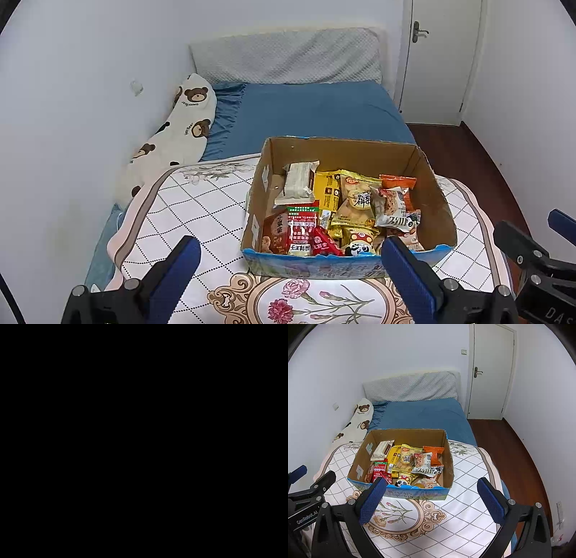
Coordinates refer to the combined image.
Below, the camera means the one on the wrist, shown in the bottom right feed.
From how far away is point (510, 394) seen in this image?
59.04 inches

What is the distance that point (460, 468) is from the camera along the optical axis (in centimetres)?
43.6

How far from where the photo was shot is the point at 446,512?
12.86 inches

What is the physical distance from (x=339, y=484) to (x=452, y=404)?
4.860 feet

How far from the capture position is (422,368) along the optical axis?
1.34 m

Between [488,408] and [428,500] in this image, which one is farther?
[488,408]

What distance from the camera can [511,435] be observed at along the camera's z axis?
1.62m

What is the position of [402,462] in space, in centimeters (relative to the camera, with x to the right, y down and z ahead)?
(-10.0, 6.2, 38.6)

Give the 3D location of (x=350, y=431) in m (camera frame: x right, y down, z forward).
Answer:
(-0.903, -0.150, 1.020)

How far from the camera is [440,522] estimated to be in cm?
30.5

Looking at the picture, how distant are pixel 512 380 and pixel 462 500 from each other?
2.13 m

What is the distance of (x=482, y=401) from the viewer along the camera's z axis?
1.70 metres

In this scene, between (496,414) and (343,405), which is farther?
(496,414)

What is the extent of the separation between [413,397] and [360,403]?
786mm

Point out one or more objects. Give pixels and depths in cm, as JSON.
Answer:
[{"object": "white quilt", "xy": [464, 518], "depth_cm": 30.6}, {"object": "shut door", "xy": [491, 373], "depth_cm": 130.7}, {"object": "bear-print pillow", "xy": [358, 421], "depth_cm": 113.7}, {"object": "open cardboard box", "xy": [359, 458], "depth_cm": 36.5}]

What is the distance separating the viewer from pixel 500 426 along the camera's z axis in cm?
180.0

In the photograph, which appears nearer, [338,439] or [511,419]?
[338,439]

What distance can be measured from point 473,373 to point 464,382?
0.23m
